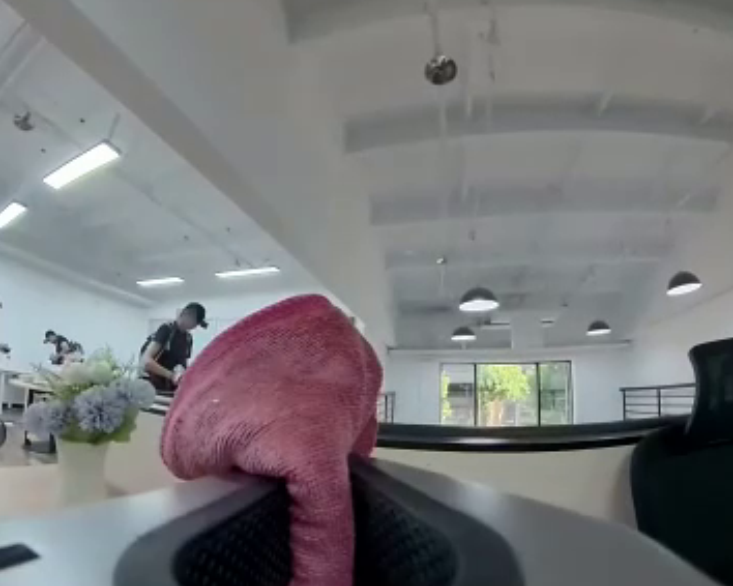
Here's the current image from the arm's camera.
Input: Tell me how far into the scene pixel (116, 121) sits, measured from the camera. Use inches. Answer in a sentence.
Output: From the lens, pixel (116, 121) is about 91.7 inches away.
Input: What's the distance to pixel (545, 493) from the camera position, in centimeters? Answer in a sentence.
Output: From where the picture was taken, pixel (545, 493) is about 44.0 centimeters away.
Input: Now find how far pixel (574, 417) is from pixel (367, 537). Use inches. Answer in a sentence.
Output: A straight line from pixel (367, 537) to pixel (574, 417) would be 278.5 inches long.
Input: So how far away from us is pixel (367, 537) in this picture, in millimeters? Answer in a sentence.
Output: Pixel (367, 537) lies at roughly 81 millimeters from the camera.
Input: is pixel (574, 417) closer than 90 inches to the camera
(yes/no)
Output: no
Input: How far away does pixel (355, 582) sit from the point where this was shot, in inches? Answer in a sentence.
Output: The z-distance from the camera to pixel (355, 582) is 3.3 inches.
